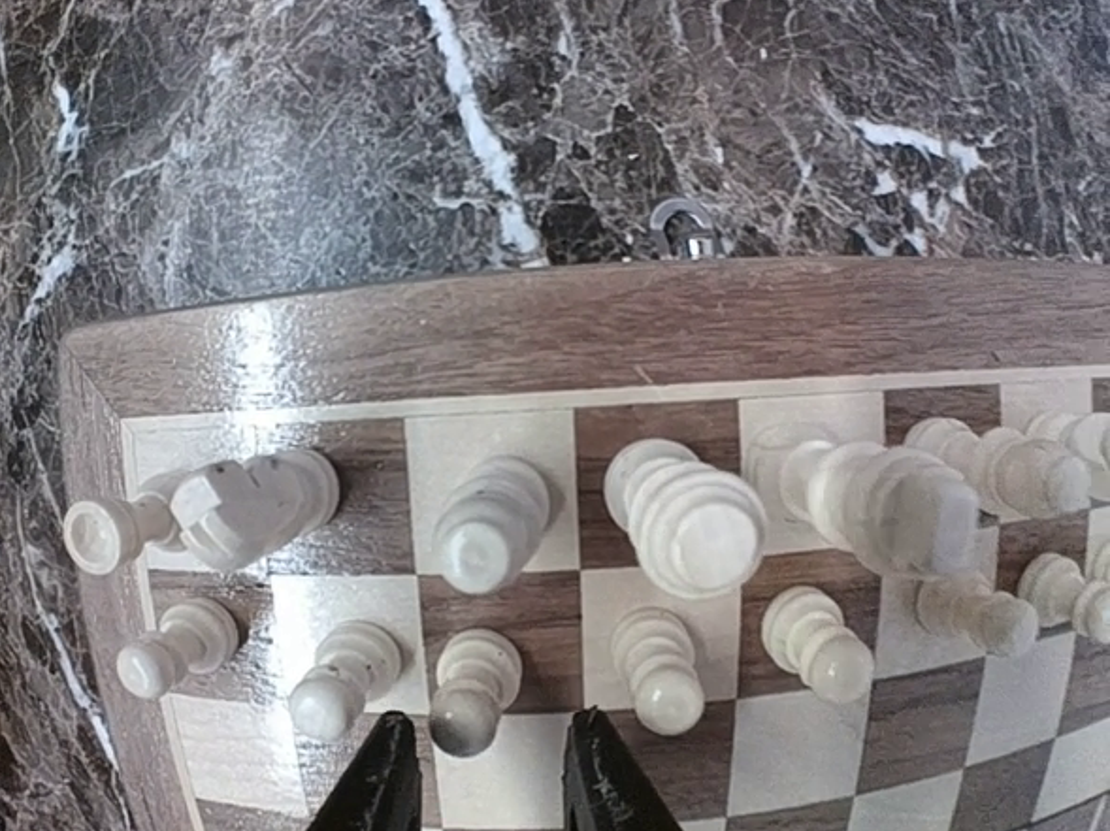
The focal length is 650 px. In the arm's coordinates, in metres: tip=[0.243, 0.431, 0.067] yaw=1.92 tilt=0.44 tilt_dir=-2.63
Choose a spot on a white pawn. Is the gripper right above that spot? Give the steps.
White pawn: pixel (811, 641)
Spot straight below the gripper: (492, 735)
Error right in the picture ≈ 0.053 m
Error up in the picture ≈ 0.014 m
Picture right, in the arm's axes = (cos(yaw), sin(yaw)) = (cos(1.92), sin(1.92)) = (-0.342, 0.940)
Picture up, in the arm's axes = (-sin(yaw), cos(yaw)) = (-0.940, -0.342)
Move = error right × picture right + error up × picture up = 0.053 × (-0.342, 0.940) + 0.014 × (-0.940, -0.342) = (-0.031, 0.045) m
Target = tip + move = (0.243, 0.431) + (-0.031, 0.045) = (0.212, 0.476) m
Distance to move = √((-0.031)² + 0.045²) = 0.055 m
Lined up (within 0.02 m)? 0.055 ≥ 0.02, so no
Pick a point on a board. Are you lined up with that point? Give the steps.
Board: pixel (969, 754)
Spot straight below the gripper: (492, 735)
Error right in the picture ≈ 0.110 m
Error up in the picture ≈ -0.029 m
Picture right, in the arm's axes = (cos(yaw), sin(yaw)) = (cos(1.92), sin(1.92)) = (-0.342, 0.940)
Picture up, in the arm's axes = (-sin(yaw), cos(yaw)) = (-0.940, -0.342)
Move = error right × picture right + error up × picture up = 0.110 × (-0.342, 0.940) + (-0.029) × (-0.940, -0.342) = (-0.010, 0.113) m
Target = tip + move = (0.243, 0.431) + (-0.010, 0.113) = (0.233, 0.544) m
Distance to move = √((-0.010)² + 0.113²) = 0.113 m
Lined up (within 0.02 m)? 0.113 ≥ 0.02, so no
